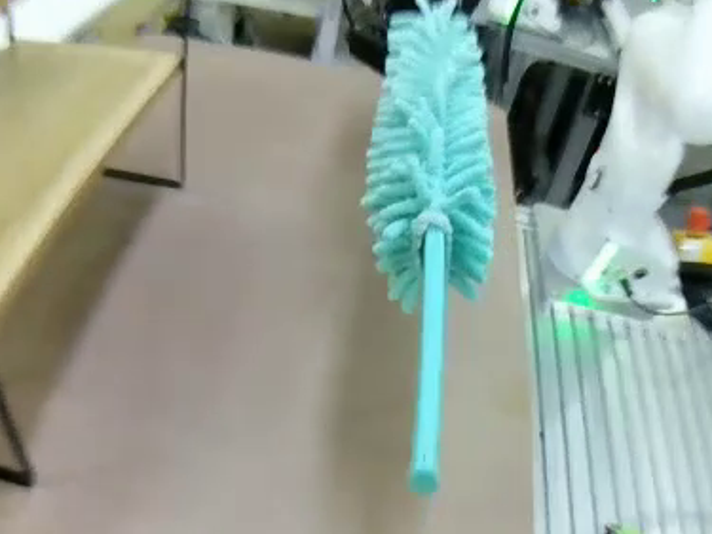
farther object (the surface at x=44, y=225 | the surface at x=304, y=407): the surface at x=304, y=407
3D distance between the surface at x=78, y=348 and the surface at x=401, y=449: 11.6 inches
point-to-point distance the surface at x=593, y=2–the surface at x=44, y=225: 91.4 inches
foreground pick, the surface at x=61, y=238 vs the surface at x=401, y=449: the surface at x=401, y=449
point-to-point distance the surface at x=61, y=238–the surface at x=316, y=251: 10.5 inches
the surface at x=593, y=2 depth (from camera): 89.8 inches
